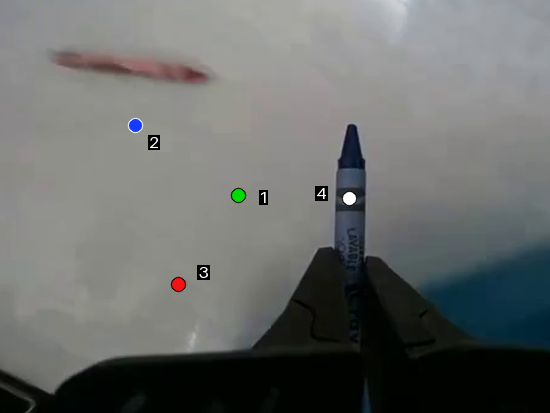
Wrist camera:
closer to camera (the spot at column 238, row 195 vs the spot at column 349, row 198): the spot at column 349, row 198
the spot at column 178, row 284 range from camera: 30.1 centimeters
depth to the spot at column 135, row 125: 27.9 centimeters
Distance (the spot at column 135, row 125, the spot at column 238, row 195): 8.5 centimeters
